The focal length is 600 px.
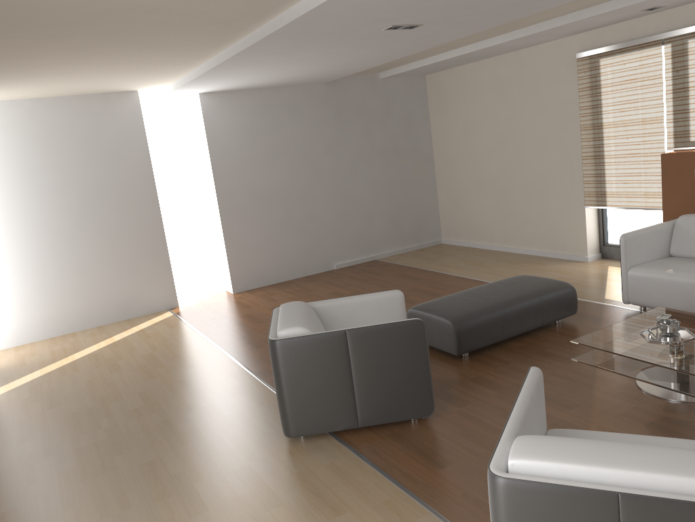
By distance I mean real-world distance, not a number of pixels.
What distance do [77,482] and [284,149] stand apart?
5.23 metres

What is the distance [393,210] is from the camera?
8.80 meters

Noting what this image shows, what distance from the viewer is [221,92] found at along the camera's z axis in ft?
24.2

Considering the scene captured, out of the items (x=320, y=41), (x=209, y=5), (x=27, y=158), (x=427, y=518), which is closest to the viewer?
(x=427, y=518)

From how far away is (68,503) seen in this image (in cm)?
325

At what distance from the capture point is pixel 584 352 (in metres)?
3.72

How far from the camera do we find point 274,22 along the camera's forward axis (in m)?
4.13

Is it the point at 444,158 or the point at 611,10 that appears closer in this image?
the point at 611,10

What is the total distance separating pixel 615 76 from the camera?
616 cm

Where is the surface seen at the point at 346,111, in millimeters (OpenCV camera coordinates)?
(-14, -2051, 8249)

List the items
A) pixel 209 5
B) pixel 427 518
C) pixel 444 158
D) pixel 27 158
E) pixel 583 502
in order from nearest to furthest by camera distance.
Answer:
pixel 583 502 → pixel 427 518 → pixel 209 5 → pixel 27 158 → pixel 444 158

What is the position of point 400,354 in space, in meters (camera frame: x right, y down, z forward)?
(0.30, 0.54, 3.48)

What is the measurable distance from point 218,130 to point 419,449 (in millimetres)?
5269

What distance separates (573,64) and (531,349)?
363 cm

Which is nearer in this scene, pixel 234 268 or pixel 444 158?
pixel 234 268

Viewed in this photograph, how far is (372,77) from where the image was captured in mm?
8395

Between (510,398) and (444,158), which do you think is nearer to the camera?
(510,398)

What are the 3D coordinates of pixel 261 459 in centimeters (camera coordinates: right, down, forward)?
(-49, 113, 345)

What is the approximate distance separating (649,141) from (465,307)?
2.93 m

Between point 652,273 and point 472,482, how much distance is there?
9.23 feet

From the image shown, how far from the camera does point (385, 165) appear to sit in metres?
8.65

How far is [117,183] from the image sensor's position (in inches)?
272

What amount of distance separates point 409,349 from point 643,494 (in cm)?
190
